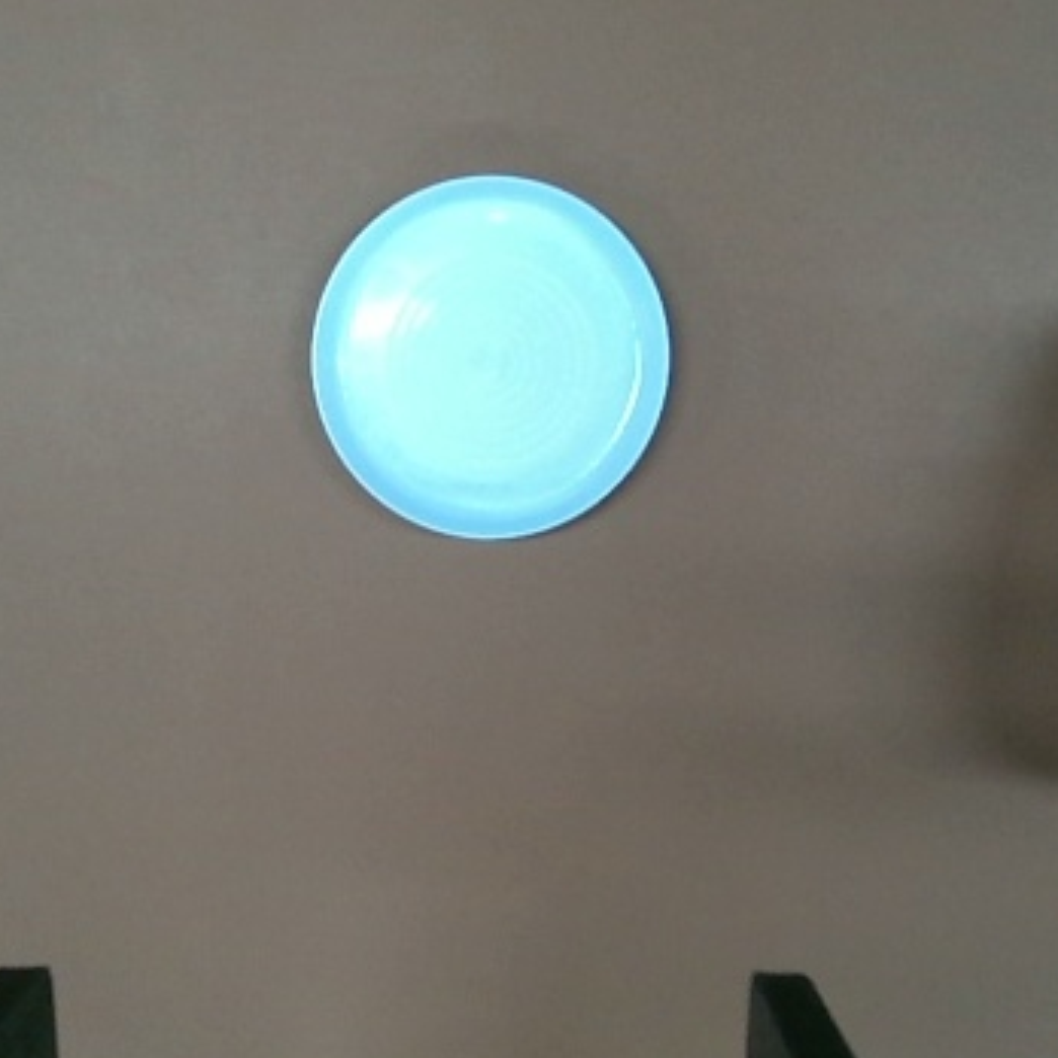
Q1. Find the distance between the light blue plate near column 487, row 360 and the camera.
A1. The depth is 62.3 centimetres.

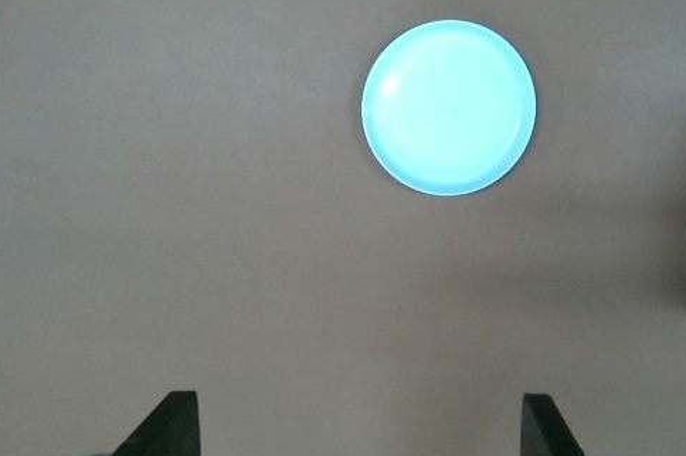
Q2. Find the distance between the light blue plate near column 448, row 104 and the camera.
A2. The depth is 60.0 centimetres.

